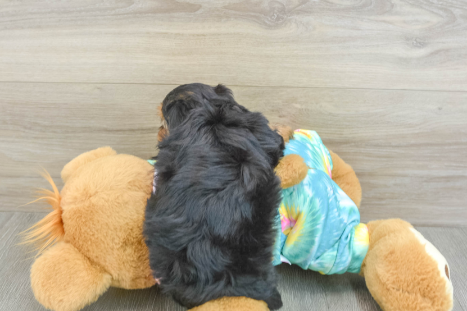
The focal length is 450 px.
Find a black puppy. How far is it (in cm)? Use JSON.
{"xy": [214, 200], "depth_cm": 46.6}
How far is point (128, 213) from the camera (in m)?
0.538
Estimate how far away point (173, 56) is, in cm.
65.2
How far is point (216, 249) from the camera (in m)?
0.471
